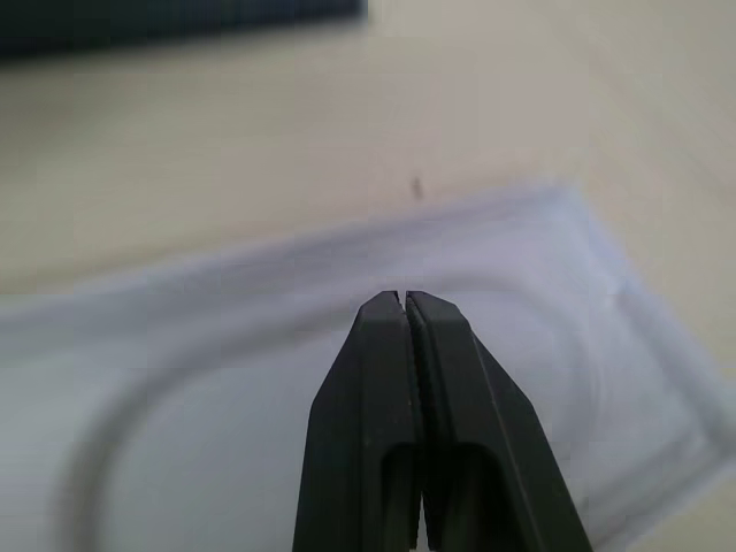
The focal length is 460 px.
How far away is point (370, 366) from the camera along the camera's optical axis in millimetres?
67

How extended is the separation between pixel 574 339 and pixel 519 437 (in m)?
0.076

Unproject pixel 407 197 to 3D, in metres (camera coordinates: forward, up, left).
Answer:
(0.141, 0.024, -0.014)

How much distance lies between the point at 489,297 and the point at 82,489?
107 mm

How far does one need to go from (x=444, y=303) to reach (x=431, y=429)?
1.23 inches

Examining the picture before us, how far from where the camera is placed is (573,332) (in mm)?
127

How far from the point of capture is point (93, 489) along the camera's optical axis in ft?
0.305

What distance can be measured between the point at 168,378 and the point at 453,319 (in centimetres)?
6.8

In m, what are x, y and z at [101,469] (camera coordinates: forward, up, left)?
(0.095, -0.041, 0.055)

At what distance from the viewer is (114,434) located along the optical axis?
3.86 inches

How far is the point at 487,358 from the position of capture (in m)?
0.073

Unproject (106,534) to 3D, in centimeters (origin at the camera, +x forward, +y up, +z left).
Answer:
(9.0, -5.2, 5.2)

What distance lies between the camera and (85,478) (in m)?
0.094

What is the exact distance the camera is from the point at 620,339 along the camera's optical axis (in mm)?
129

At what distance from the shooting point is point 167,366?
105 mm

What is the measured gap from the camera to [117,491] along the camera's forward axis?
9.4 cm

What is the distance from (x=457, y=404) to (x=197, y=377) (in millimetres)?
68
